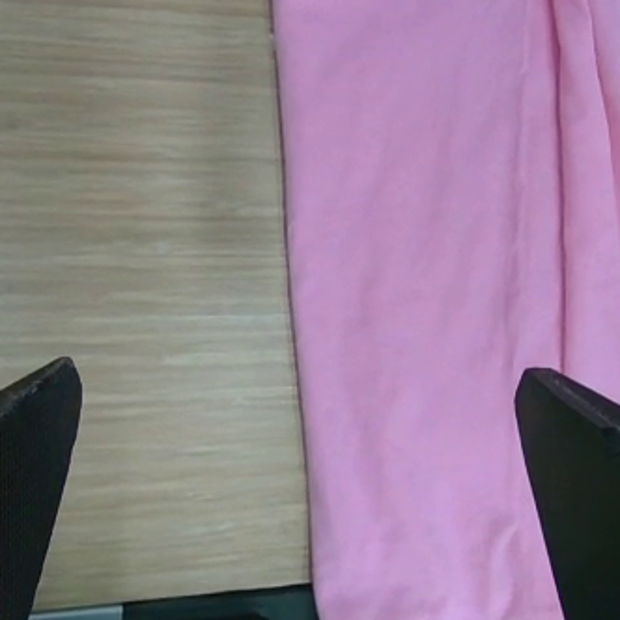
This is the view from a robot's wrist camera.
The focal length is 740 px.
[request] Give me the fingertip distance to the pinched pink cloth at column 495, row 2. [cm]
[reply] 25.6 cm
